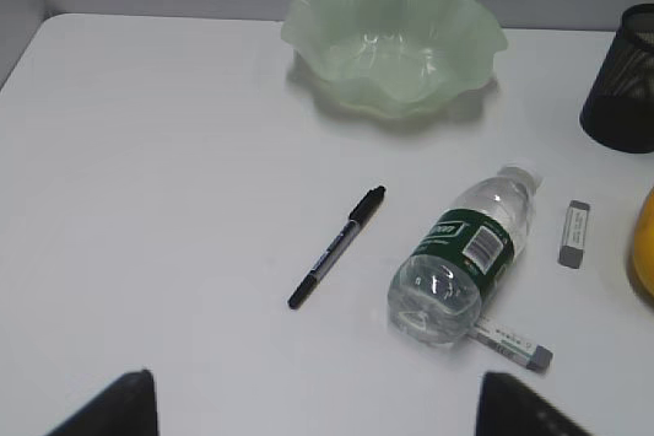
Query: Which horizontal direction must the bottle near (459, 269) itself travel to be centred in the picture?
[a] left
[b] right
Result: a
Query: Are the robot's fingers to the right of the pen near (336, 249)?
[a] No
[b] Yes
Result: a
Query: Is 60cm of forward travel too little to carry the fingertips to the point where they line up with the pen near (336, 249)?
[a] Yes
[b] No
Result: b
